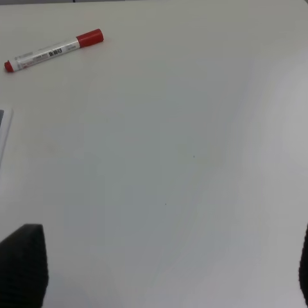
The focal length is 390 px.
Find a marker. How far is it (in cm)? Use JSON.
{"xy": [54, 49], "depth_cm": 55.8}
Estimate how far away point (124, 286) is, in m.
0.372
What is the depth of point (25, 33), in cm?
60.4
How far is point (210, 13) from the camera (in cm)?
64.5
